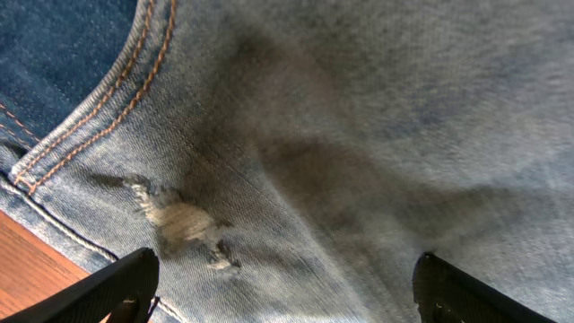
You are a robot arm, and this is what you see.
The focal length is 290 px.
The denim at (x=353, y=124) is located 2.0 inches from the end effector's fingertips.
